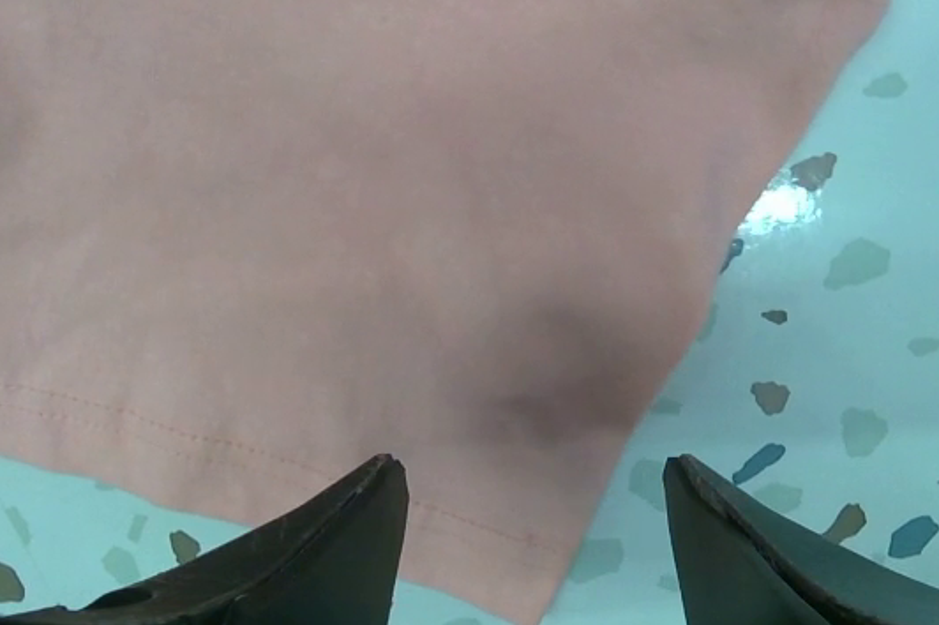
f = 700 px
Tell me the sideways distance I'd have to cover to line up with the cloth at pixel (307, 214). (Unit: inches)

left by 2.0

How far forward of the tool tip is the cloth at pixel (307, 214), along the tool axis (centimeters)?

4.8

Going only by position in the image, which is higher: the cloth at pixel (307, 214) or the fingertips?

the cloth at pixel (307, 214)

